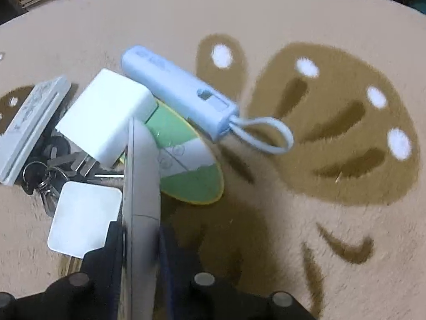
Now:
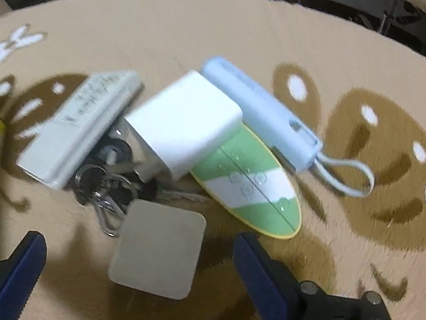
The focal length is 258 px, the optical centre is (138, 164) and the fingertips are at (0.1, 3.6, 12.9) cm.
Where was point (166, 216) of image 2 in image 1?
[89, 193]
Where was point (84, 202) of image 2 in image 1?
[32, 192]
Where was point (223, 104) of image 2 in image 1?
[129, 90]
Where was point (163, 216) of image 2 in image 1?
[87, 194]
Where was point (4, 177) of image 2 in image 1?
out of view
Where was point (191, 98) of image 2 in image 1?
[102, 92]
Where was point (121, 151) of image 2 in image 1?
[60, 146]
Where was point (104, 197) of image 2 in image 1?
[48, 187]
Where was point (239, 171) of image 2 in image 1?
[158, 147]
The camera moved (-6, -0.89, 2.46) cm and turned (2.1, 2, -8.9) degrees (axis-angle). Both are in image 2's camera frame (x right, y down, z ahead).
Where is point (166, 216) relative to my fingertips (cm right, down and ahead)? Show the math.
Match in image 1: (89, 193)
Lens distortion: small
With the camera's turn undone = (89, 193) rotated by (-2.1, -2, 8.9) degrees = (75, 194)
Parallax in x = 75 - 166 = -91 px
Pixels from centre = 75 - 138 = -63 px
Depth = (focal length * move right - pixels from centre * move ahead) / parallax = (258 * (-6) - (-63) * 2.46) / (-91) = (-1548 - (-154.98)) / (-91) = -1393.02 / (-91) = 15.3 cm
Right of the camera = (x - centre x) * depth / focal length = (166 - 138) * 15.3 / 258 = 1.7 cm
Down from the camera = (y - centre y) * depth / focal length = (216 - 164) * 15.3 / 258 = 3.1 cm
Offset = (right, down, depth) - fingertips = (1.7, 3.1, 15.3) - (0.1, 3.6, 12.9) = (1.6, -0.5, 2.4) cm
Would the fingertips close on that exact spot? no
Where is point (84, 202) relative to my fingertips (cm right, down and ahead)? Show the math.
Match in image 1: (32, 192)
Lens distortion: too large to triangulate
Depth by eye: about 16.6 cm
Right of the camera = (x - centre x) * depth / focal length = (84 - 138) * 16.6 / 258 = -3.5 cm
Down from the camera = (y - centre y) * depth / focal length = (202 - 164) * 16.6 / 258 = 2.4 cm
Offset = (right, down, depth) - fingertips = (-3.5, 2.4, 16.6) - (0.1, 3.6, 12.9) = (-3.6, -1.2, 3.7) cm
Would the fingertips close on that exact spot? no
